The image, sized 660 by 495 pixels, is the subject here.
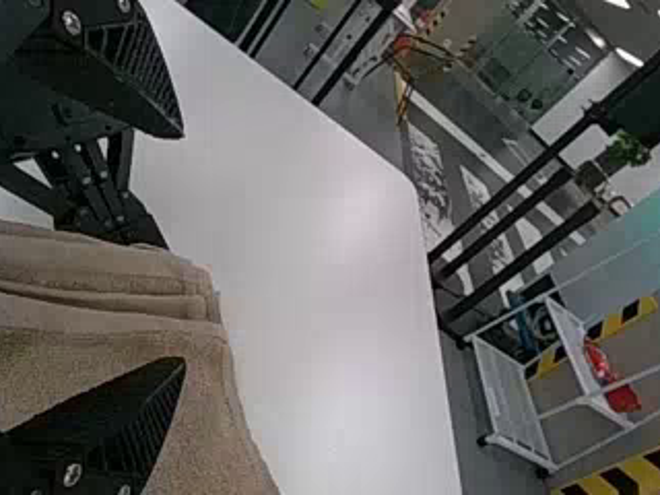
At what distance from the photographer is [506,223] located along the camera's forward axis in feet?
7.359

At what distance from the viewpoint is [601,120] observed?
67.59 inches

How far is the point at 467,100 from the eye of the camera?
206.52 inches

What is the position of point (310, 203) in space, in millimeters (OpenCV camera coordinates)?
(-23, -54, 552)

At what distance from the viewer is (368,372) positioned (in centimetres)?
41.7

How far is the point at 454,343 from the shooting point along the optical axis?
2182 millimetres

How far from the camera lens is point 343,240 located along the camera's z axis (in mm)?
541

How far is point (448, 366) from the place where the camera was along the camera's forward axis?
2.038 m

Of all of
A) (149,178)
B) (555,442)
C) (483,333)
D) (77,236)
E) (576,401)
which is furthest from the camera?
(483,333)

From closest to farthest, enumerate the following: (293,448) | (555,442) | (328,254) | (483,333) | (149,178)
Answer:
(293,448), (149,178), (328,254), (555,442), (483,333)

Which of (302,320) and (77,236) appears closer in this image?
(77,236)

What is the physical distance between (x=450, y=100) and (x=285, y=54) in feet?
8.500

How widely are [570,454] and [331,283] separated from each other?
1.925 metres

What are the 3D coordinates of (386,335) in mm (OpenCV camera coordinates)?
(61, 93, 471)

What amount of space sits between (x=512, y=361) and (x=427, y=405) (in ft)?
6.763

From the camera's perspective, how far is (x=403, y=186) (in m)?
0.773

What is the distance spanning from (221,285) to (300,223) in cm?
15.3

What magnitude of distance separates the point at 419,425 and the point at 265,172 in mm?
324

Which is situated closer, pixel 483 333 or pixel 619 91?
pixel 619 91

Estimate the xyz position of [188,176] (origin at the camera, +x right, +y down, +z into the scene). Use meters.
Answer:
(-0.136, -0.069, 0.443)

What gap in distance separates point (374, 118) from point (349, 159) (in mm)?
2968

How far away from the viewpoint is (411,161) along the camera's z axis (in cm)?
345.3

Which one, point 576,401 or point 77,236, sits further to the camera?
point 576,401
